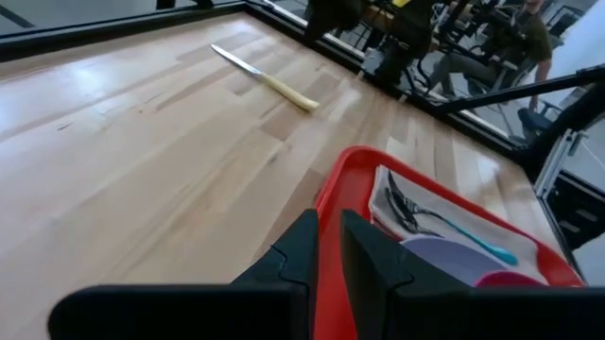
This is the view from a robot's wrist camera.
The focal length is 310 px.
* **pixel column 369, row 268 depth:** 7.4 cm
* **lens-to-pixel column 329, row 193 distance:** 32.8 cm
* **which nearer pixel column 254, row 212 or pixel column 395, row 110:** Pixel column 254, row 212
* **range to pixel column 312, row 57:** 66.6 cm
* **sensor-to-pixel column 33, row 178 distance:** 23.5 cm
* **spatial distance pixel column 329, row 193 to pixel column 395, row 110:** 37.6 cm
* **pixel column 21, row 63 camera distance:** 31.7 cm
